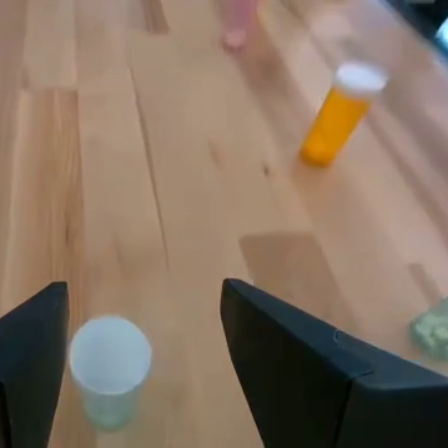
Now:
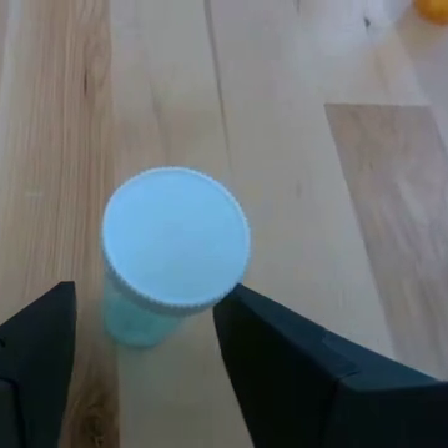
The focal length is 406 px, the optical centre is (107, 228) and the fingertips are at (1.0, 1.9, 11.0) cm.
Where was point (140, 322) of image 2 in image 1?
[109, 405]
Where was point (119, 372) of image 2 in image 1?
[97, 445]
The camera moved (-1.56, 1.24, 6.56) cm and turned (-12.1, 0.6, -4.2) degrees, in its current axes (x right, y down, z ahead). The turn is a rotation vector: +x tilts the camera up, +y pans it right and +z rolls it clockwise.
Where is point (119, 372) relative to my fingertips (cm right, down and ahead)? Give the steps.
In image 1: (97, 445)
Lens distortion: small
Corrected for the turn = (97, 445) rotated by (12.1, -0.6, 4.2) degrees = (82, 343)
Disparity in x = 82 - 119 = -37 px
Pixels from centre = 82 - 107 = -25 px
Depth = (focal length × move right - pixels from centre × move ahead) / disparity = (406 × (-1.56) - (-25) × 6.56) / (-37) = (-633.36 - (-164)) / (-37) = -469.36 / (-37) = 12.7 cm
Right of the camera = (x - centre x) × depth / focal length = (119 - 107) × 12.7 / 406 = 0.4 cm
Down from the camera = (y - centre y) × depth / focal length = (372 - 228) × 12.7 / 406 = 4.5 cm
Offset = (right, down, depth) - fingertips = (0.4, 4.5, 12.7) - (1.0, 1.9, 11.0) = (-0.6, 2.6, 1.7) cm
Between the fingers? no
